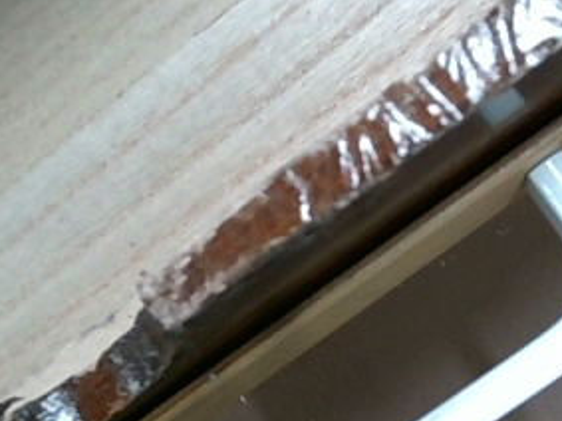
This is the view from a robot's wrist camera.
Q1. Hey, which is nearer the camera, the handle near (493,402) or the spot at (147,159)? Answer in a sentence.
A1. Of the handle near (493,402) and the spot at (147,159), nearest the camera position is the handle near (493,402).

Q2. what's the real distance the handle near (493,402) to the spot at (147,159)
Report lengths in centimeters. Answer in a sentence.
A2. The distance from the handle near (493,402) to the spot at (147,159) is 10.9 cm.

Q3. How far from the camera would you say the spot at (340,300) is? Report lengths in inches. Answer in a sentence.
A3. The estimated depth of the spot at (340,300) from the camera is 5.2 in.

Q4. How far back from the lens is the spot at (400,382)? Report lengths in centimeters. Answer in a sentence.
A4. The camera sees the spot at (400,382) at a depth of 27.2 cm.

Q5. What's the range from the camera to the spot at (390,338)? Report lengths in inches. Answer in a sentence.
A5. The camera sees the spot at (390,338) at a depth of 10.9 in.

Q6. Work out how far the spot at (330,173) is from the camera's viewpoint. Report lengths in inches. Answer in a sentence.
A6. The spot at (330,173) appears at a camera distance of 4.2 in.

